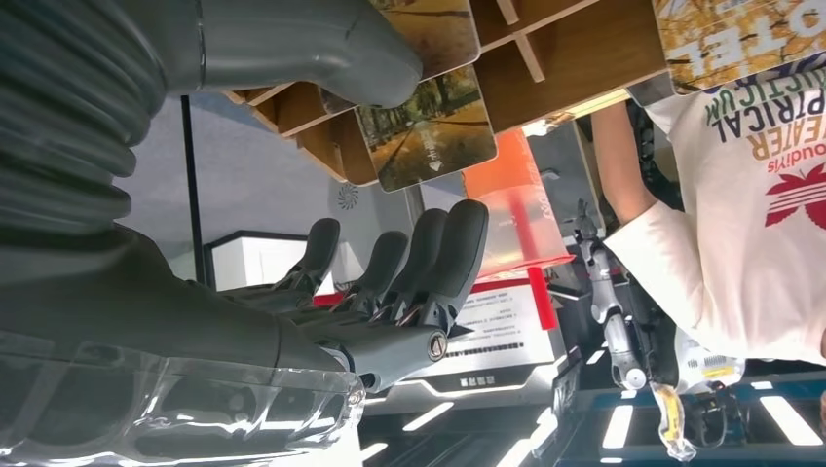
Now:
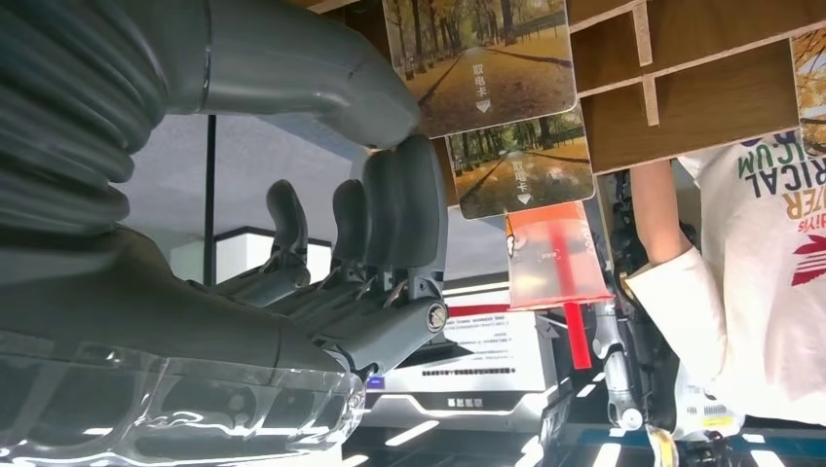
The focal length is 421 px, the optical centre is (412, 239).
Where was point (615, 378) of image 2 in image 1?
[616, 341]
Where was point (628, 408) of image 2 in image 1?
[631, 368]
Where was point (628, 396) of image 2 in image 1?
[630, 357]
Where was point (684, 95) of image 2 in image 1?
[568, 48]
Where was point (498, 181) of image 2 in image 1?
[409, 152]
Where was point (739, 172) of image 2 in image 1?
[707, 120]
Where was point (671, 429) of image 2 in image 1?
[674, 384]
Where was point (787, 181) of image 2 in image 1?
[750, 123]
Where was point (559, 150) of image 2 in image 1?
[460, 115]
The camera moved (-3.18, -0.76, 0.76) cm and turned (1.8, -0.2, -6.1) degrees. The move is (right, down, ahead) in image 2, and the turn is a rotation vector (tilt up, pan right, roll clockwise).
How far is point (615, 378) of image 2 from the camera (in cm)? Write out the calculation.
Match in image 1: (616, 341)
Lens distortion: small
Without the rotation = (616, 341) rotated by (-1.8, 0.2, 6.1) degrees = (607, 377)
Parallax in x = 607 - 615 = -8 px, too small to triangulate
Depth by eye ≈ 169.2 cm
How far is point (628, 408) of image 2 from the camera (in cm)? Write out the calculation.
Match in image 1: (631, 368)
Lens distortion: small
Without the rotation = (631, 368) rotated by (-1.8, 0.2, 6.1) degrees = (619, 406)
Parallax in x = 619 - 628 = -9 px, too small to triangulate
Depth by eye ≈ 164.7 cm
